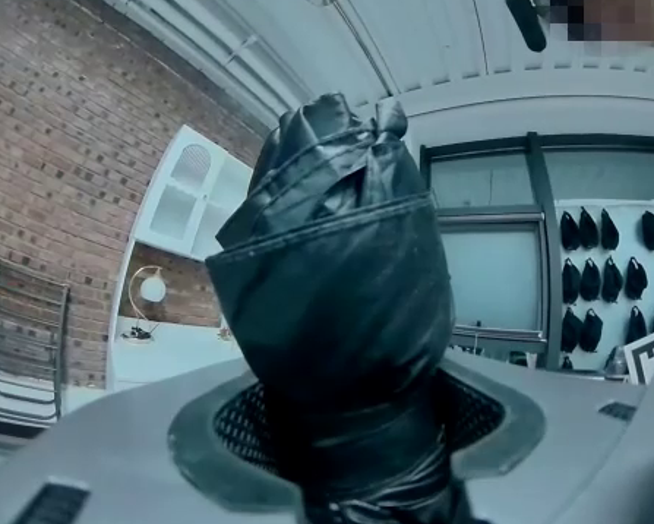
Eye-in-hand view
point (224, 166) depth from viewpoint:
1.35 m
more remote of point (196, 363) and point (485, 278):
point (485, 278)
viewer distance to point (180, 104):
1.22 m
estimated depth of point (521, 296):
1.11 m
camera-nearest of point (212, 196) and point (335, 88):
point (212, 196)
